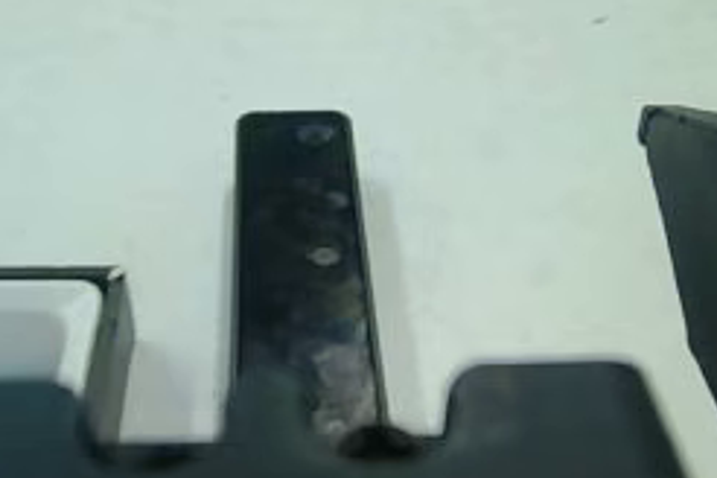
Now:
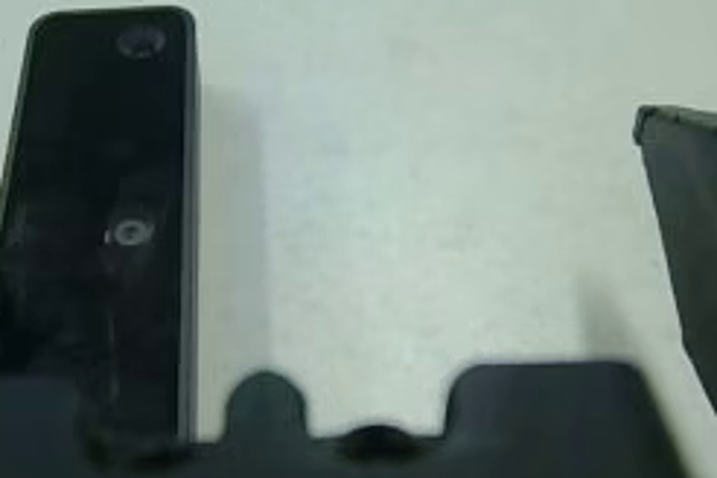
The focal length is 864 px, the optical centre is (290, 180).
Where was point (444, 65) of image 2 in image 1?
[521, 161]
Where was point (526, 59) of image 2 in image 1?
[581, 159]
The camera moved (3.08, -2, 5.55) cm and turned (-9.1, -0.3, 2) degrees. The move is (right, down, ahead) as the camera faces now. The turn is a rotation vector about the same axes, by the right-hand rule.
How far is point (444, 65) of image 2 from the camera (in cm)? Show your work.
In image 1: (521, 161)
Lens distortion: small
With the camera's turn undone = (521, 161) rotated by (9.1, 0.3, -2) degrees = (527, 14)
Parallax in x = 527 - 444 = 83 px
Pixels from centre = 527 - 290 = 237 px
Depth = (focal length * move right - pixels from centre * move ahead) / parallax = (864 * 3.08 - 237 * 5.55) / 83 = (2661.12 - 1315.35) / 83 = 1345.77 / 83 = 16.2 cm
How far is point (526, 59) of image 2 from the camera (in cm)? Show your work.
In image 1: (581, 159)
Lens distortion: small
With the camera's turn undone = (581, 159) rotated by (9.1, 0.3, -2) degrees = (588, 9)
Parallax in x = 588 - 526 = 62 px
Pixels from centre = 588 - 290 = 298 px
Depth = (focal length * move right - pixels from centre * move ahead) / parallax = (864 * 3.08 - 298 * 5.55) / 62 = (2661.12 - 1653.9) / 62 = 1007.22 / 62 = 16.2 cm
